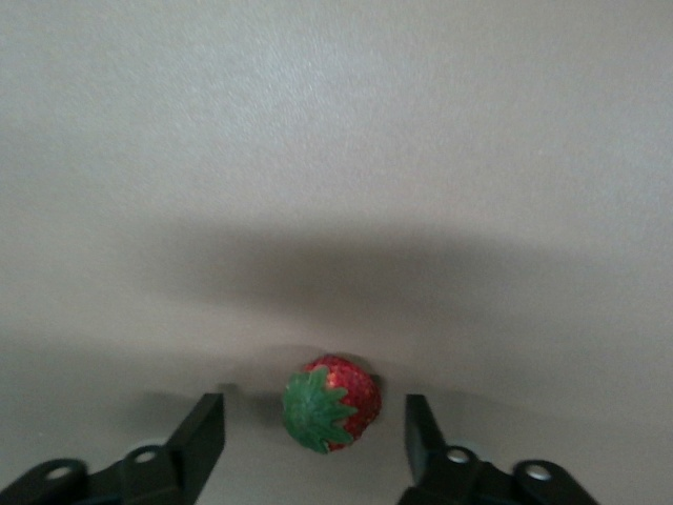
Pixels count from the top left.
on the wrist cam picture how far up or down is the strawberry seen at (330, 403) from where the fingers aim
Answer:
up by 0.6 inches
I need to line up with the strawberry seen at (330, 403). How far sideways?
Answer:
right by 0.3 inches
